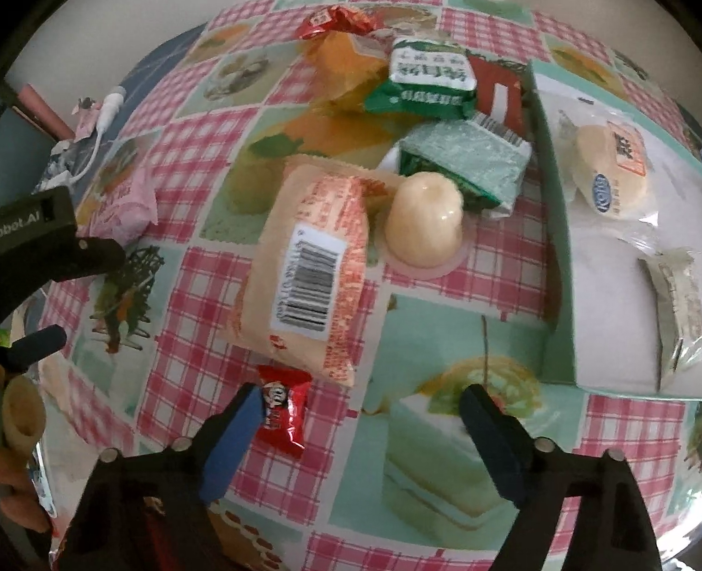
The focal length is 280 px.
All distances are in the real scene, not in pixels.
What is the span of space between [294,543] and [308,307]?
116 millimetres

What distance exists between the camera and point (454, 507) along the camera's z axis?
3.56 inches

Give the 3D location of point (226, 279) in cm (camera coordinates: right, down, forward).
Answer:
(-6.8, -0.4, 14.5)

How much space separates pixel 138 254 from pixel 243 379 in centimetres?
13.1

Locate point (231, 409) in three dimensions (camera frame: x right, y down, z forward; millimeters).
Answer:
(-41, 41, 83)

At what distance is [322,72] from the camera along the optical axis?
0.14 m

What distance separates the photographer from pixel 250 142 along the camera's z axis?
0.567 feet

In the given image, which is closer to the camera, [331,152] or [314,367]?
[314,367]

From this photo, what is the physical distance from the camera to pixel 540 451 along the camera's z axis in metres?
0.06

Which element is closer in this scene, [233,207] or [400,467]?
[400,467]

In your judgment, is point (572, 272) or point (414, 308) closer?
point (572, 272)

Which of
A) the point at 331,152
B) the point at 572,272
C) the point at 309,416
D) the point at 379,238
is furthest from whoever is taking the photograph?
the point at 331,152

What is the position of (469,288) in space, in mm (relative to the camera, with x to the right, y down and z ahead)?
(55, 1, 124)

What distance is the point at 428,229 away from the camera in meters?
0.10

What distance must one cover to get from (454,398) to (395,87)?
14.2cm

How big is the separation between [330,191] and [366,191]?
0.02 meters

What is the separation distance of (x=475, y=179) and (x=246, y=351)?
135 millimetres

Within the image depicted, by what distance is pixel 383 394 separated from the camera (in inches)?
4.58

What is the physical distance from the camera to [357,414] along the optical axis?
0.377 feet

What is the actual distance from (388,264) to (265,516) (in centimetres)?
13.9

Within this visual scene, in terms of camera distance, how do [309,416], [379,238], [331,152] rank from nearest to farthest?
[309,416]
[379,238]
[331,152]

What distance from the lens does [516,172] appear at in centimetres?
11.0

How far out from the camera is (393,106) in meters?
0.11
